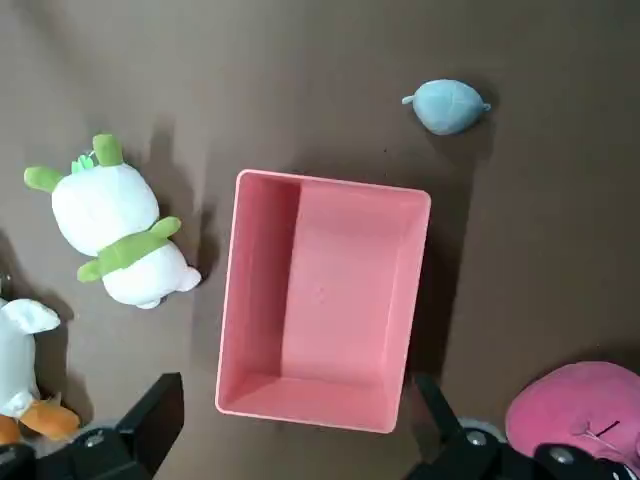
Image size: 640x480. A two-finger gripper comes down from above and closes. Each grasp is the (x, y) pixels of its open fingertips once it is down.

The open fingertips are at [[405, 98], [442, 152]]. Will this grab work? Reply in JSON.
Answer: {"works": false, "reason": "slips"}

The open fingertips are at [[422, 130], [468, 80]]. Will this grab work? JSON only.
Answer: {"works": true}

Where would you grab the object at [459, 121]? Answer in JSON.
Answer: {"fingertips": [[425, 80], [468, 130]]}

